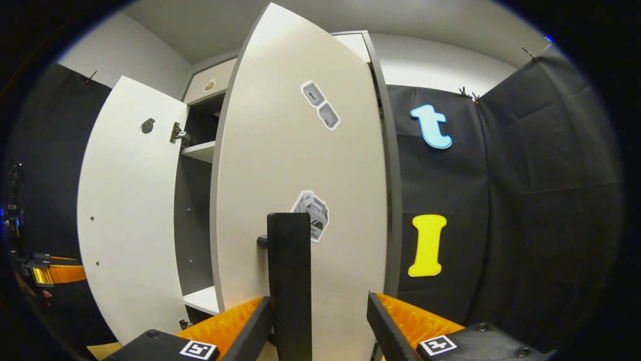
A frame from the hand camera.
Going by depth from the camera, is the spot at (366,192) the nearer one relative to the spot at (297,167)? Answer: no
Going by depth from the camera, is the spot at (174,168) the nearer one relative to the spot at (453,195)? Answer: yes
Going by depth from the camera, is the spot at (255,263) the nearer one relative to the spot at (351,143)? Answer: yes
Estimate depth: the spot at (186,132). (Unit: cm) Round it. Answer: 47 centimetres
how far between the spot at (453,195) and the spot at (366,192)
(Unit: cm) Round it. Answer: 79 centimetres
